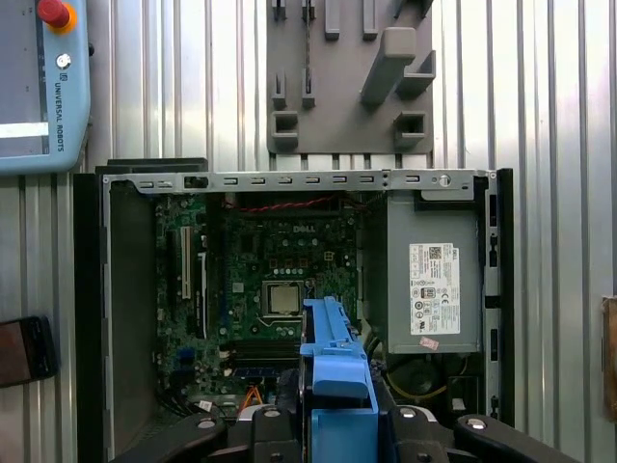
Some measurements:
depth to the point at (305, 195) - 31.8 centimetres
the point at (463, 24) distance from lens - 48.2 centimetres
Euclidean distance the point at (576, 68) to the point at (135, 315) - 60.3 centimetres
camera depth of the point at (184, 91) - 47.8 centimetres
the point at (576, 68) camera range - 48.2 centimetres
